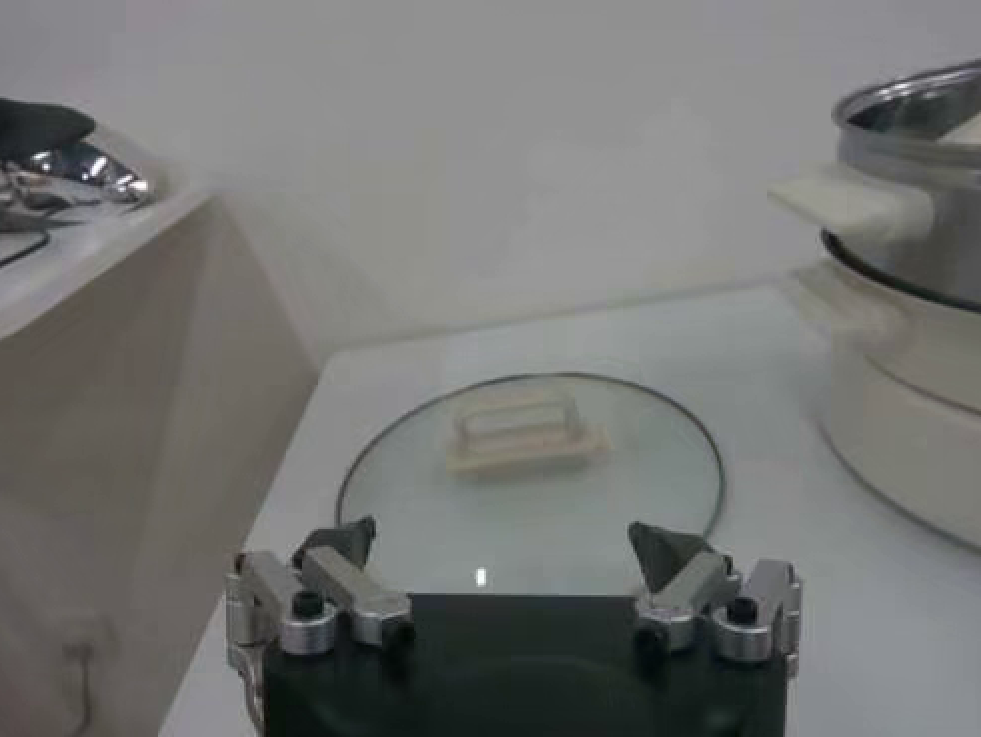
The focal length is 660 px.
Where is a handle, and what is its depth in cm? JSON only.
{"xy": [871, 211], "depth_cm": 31.2}
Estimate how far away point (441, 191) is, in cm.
66.1
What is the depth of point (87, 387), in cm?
77.0
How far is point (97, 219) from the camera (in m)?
0.56
